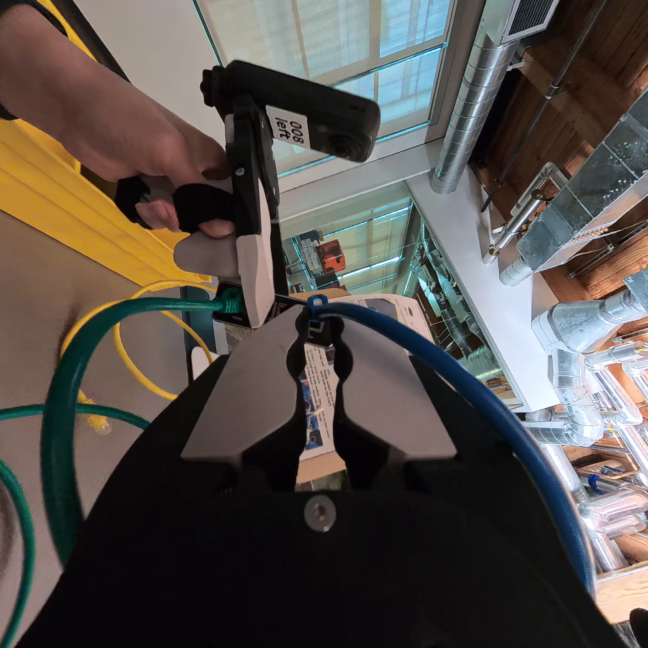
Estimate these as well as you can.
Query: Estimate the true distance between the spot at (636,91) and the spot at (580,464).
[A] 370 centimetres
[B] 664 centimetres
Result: [A] 370 centimetres
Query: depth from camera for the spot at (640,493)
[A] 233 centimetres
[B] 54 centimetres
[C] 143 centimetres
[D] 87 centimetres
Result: [A] 233 centimetres
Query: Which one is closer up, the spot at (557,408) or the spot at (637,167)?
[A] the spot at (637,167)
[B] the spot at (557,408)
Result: [A] the spot at (637,167)
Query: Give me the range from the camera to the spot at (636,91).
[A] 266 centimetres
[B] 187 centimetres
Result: [B] 187 centimetres
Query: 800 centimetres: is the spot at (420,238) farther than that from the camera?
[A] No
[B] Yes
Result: [A] No
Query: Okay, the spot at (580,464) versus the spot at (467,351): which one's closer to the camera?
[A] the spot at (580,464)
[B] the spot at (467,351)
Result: [A] the spot at (580,464)
